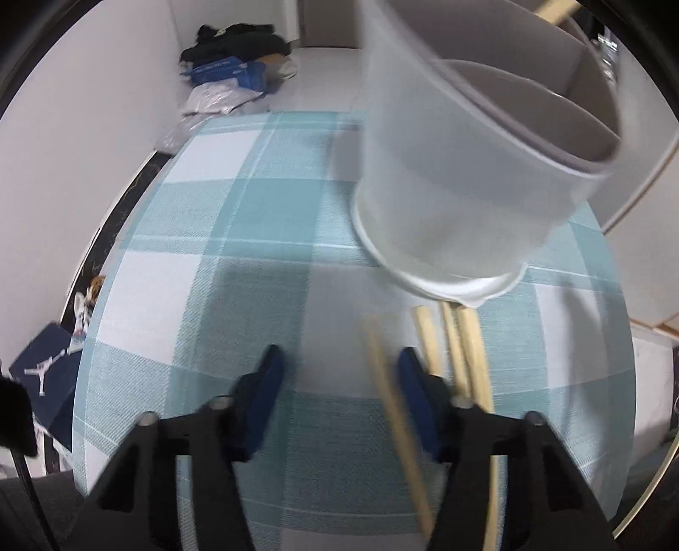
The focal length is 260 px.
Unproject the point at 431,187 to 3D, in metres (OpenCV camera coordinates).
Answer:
(0.032, -0.035, 0.081)

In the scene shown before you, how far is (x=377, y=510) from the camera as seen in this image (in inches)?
3.65

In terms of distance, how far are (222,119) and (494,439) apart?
342mm

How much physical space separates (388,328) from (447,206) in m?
0.072

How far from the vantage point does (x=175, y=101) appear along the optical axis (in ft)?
2.434

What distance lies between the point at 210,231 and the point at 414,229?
0.434 feet

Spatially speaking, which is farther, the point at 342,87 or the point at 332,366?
the point at 342,87

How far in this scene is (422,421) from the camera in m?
0.081

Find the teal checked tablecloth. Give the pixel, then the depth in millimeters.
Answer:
[238,263], 150 millimeters

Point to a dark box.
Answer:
(47,382)

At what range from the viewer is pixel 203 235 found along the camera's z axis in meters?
0.159

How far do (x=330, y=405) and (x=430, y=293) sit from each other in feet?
0.255

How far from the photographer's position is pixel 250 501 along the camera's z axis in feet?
0.306

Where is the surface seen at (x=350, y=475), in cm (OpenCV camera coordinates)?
(0.5, 8.9, 10.2)

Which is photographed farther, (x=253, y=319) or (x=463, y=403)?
(x=253, y=319)

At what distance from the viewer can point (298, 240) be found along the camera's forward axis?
0.518 feet

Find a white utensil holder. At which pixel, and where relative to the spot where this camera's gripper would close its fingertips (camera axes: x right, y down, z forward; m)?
[458, 170], offset (0.037, -0.071, -0.063)

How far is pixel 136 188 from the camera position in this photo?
2.390 ft

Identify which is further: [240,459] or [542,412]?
[542,412]

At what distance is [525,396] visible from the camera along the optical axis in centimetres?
11.4
